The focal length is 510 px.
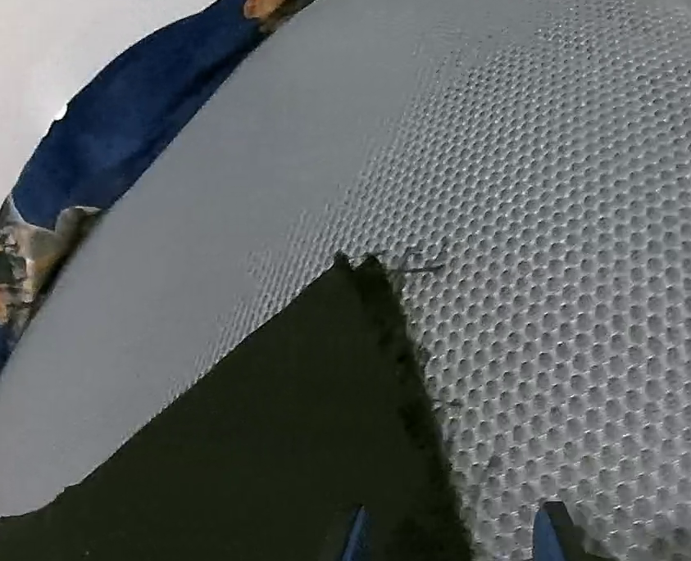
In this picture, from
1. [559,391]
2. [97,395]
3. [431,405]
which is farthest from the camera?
[97,395]

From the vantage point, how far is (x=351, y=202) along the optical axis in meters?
0.226

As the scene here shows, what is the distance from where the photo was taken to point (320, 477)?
0.157m

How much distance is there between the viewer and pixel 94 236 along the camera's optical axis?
55.4cm

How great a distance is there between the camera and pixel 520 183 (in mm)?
169

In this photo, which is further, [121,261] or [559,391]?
[121,261]

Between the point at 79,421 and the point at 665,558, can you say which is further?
the point at 79,421

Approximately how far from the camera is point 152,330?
1.008ft

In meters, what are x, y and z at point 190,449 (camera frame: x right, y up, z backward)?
(-0.073, -0.073, -0.215)

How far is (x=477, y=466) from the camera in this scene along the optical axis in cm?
12.7

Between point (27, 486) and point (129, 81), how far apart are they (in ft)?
1.387

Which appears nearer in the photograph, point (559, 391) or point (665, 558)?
point (665, 558)

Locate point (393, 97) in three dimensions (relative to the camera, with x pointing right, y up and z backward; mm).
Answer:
(21, 97, -253)

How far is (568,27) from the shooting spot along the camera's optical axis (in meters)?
0.199

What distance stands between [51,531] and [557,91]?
42.1cm

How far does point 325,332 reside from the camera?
0.187m

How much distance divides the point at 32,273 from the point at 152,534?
0.534 metres

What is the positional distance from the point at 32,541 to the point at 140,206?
0.315 metres

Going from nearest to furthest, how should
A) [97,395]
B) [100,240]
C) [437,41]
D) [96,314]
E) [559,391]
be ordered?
[559,391] < [437,41] < [97,395] < [96,314] < [100,240]

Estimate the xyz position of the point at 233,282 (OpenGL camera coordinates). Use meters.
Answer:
(-0.059, 0.001, -0.262)

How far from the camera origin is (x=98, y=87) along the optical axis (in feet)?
1.667

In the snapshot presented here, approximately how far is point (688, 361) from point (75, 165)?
0.595 metres

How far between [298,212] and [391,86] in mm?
85
